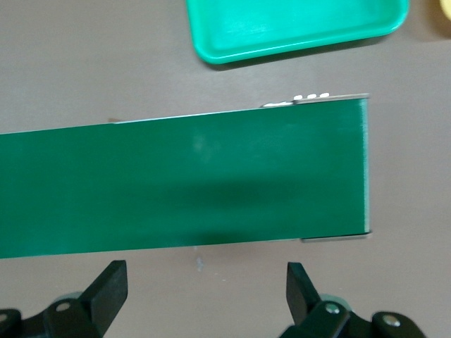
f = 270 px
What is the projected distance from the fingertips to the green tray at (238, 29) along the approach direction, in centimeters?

About 20.7 centimeters.

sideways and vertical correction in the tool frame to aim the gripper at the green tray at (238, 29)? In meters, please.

You'd move 0.027 meters right and 0.216 meters up.

